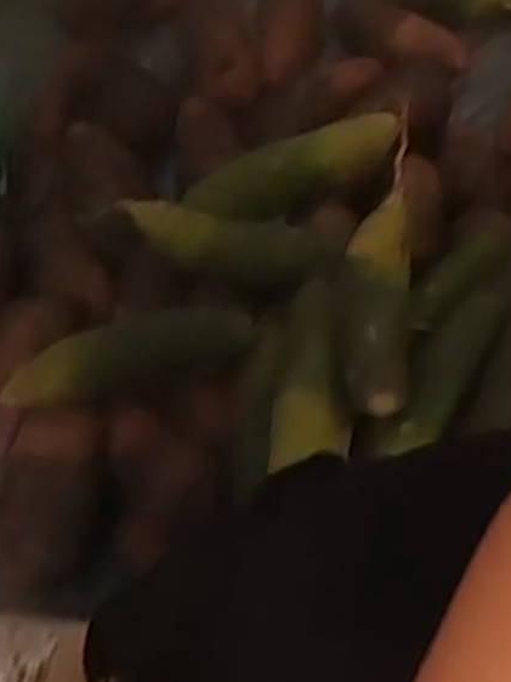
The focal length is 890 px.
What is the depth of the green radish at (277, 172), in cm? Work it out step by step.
Edge pixels: (182, 204), (400, 131)
Actual size: about 19.8 cm
Apparent size = sqrt((400 - 182)^2 + (204 - 131)^2) = 230 px
Depth = focal length * actual size / apparent size = 890 * 19.8 / 230 = 76.6 cm
